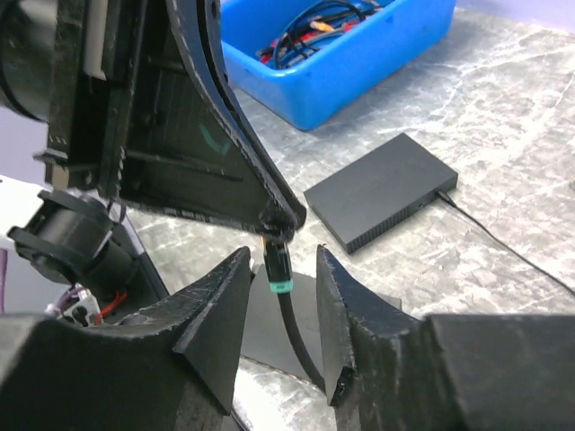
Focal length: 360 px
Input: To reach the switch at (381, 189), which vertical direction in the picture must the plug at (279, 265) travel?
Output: up
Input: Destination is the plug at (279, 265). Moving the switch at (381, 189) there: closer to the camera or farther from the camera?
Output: closer
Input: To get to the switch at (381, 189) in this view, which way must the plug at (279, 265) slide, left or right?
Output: right
